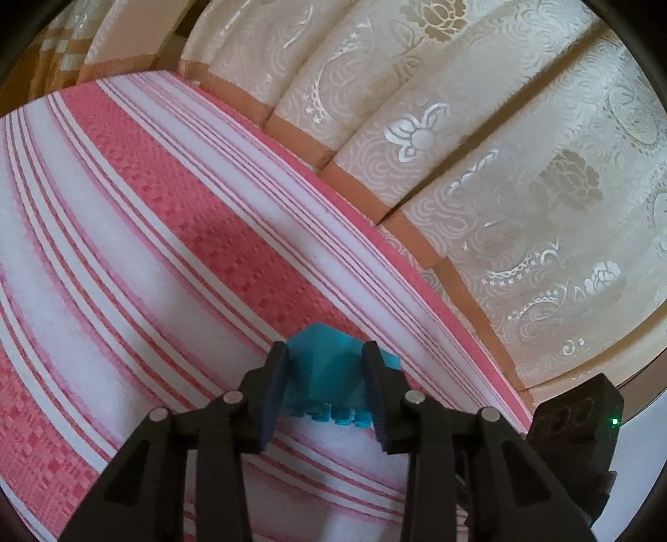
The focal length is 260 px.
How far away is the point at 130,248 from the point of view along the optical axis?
4.16 inches

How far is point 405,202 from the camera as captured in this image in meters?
0.28

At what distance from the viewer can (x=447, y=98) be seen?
0.18m

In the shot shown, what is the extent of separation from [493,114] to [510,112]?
0.02 m

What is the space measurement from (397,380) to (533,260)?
31.2 cm

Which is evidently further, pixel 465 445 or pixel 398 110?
pixel 398 110

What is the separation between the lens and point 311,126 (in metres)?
0.25

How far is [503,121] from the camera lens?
6.67 inches

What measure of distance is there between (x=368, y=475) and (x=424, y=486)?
4.44 inches

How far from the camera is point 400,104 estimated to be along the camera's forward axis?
20.4cm

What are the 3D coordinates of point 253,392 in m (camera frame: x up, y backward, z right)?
(-0.037, -0.079, -0.025)

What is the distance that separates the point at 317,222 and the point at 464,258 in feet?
0.72

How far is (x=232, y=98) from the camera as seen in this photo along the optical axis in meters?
0.24

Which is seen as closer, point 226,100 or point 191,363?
point 191,363

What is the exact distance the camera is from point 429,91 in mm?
181

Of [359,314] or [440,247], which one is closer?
[359,314]

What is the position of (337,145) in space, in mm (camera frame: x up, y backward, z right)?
(160, -262, 12)

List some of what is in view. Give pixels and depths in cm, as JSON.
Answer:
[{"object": "pink-and-white striped cloth", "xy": [167, 234], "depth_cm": 12.6}, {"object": "teal toy brick", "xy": [321, 367], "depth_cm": 10.5}]
